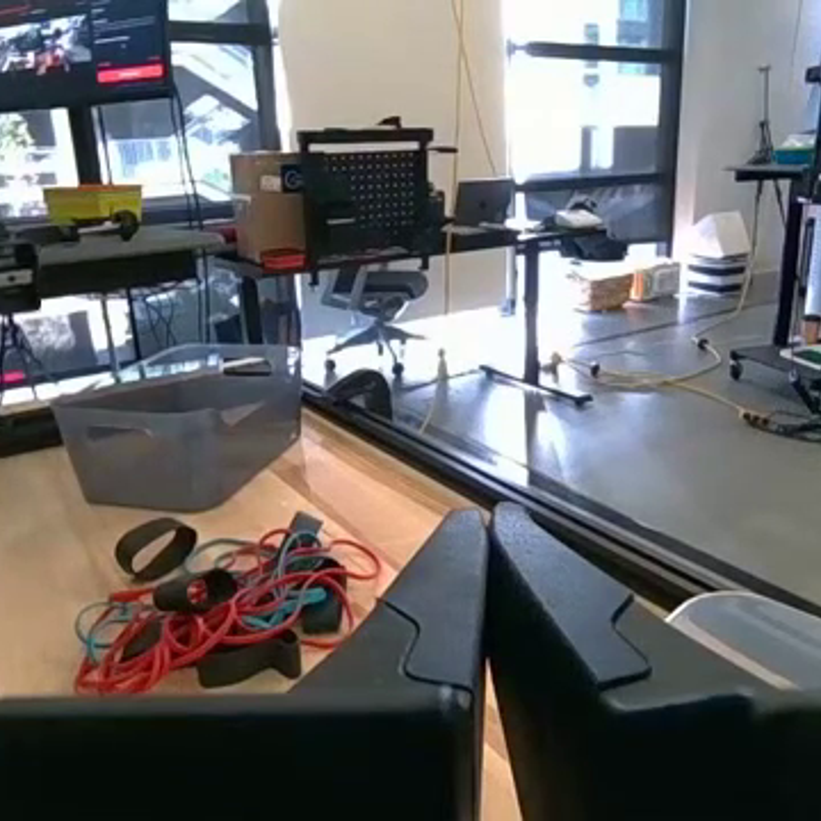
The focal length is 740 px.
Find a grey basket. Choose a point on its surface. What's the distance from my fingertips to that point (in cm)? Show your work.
Where the fingertips would meet: pixel (492, 540), depth: about 10.9 cm
Grey basket: pixel (174, 434), depth: about 52.7 cm
Forward = object depth - fingertip depth = 52.7 - 10.9 = 41.8 cm
Right of the fingertips: about -18.6 cm
Down from the fingertips: about -0.4 cm
Distance = sqrt(forward^2 + right^2 + down^2) = sqrt(41.8^2 + (-18.6)^2 + (-0.4)^2) = 45.8 cm
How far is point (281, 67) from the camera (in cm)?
341.8
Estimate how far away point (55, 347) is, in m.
3.236
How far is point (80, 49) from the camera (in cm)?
110.6
